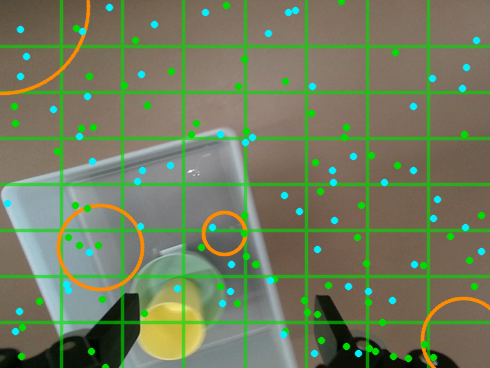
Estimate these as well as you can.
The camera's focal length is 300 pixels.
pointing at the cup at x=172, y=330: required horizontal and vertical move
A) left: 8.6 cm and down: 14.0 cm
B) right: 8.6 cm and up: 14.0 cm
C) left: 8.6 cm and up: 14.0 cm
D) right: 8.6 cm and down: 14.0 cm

A)

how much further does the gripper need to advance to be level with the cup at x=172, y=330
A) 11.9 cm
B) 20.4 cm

B)

